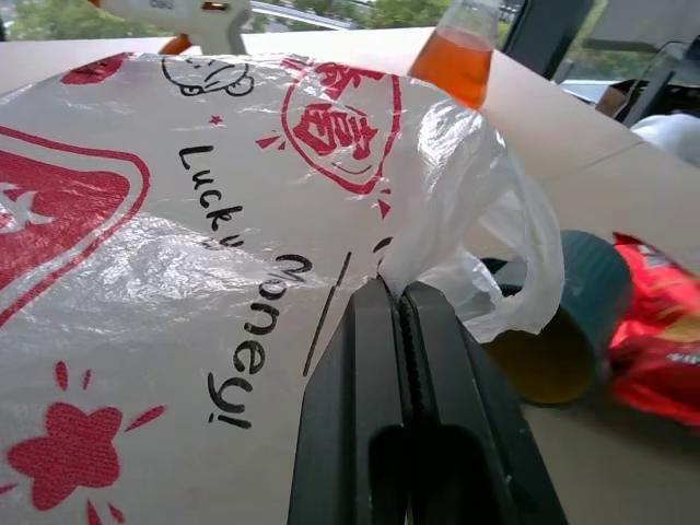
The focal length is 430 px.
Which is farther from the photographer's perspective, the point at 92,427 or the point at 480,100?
the point at 480,100

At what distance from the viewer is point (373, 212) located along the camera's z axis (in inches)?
5.28

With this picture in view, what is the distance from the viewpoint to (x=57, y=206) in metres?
0.137

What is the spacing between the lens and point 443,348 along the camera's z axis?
70 millimetres

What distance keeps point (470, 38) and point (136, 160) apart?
391 mm

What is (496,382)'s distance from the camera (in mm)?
66

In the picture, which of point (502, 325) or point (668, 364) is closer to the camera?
point (502, 325)

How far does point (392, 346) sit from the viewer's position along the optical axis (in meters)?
0.070

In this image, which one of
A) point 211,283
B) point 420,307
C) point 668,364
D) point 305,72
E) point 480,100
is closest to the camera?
point 420,307

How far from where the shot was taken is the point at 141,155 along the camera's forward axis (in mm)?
146

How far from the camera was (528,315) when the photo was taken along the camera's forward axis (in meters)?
0.127

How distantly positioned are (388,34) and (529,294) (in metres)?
0.607

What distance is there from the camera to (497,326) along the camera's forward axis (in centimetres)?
12.4

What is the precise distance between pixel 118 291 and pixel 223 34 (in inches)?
9.56

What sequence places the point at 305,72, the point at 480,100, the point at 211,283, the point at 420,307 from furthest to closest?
the point at 480,100 > the point at 305,72 > the point at 211,283 > the point at 420,307

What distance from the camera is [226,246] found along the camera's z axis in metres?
0.129

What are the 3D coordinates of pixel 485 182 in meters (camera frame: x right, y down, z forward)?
(0.038, -0.023, 0.122)

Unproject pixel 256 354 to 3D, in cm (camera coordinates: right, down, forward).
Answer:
(-2.4, 2.3, 10.9)

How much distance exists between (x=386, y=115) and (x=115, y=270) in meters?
0.098

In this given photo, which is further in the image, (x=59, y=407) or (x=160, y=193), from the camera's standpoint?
(x=160, y=193)

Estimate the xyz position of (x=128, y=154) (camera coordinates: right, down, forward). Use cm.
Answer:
(-7.6, -3.8, 14.8)

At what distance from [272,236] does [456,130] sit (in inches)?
2.54

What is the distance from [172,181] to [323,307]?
6.9 centimetres
